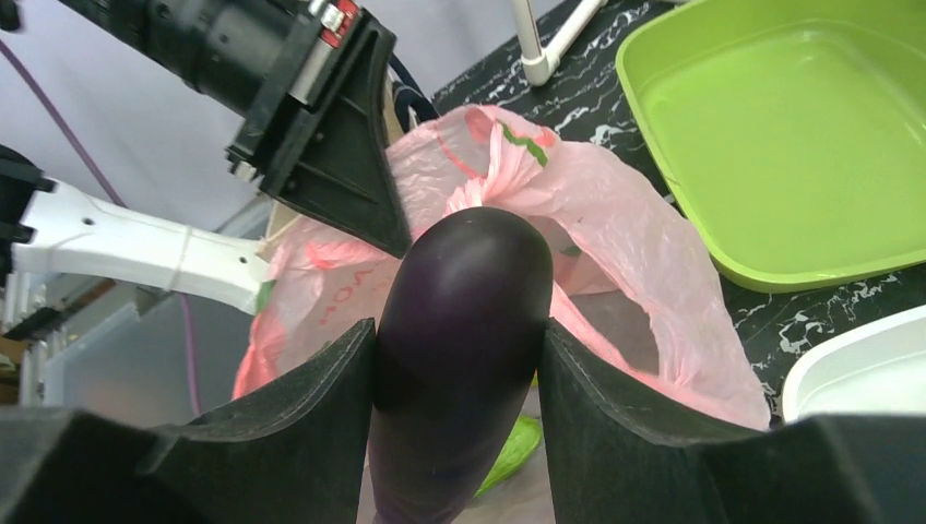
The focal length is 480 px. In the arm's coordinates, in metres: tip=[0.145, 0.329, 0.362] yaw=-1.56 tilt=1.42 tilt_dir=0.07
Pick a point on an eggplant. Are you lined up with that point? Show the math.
Eggplant: at (464, 319)
Spot straight below the gripper: (457, 327)
Gap right in the picture ~ 0.012 m
Gap up in the picture ~ -0.011 m
Picture right, in the arm's axes = (cos(yaw), sin(yaw)) = (cos(-1.56), sin(-1.56)) = (0.011, -1.000)
Picture up, in the arm's axes = (-sin(yaw), cos(yaw)) = (1.000, 0.011)
Move = gap right * picture right + gap up * picture up = 0.012 * (0.011, -1.000) + (-0.011) * (1.000, 0.011) = (-0.011, -0.012) m
New position = tip + move = (0.145, 0.329) + (-0.011, -0.012) = (0.134, 0.317) m
Distance to move = sqrt((-0.011)**2 + (-0.012)**2) = 0.016 m
Lined up (within 0.02 m)? 0.016 < 0.02, so yes
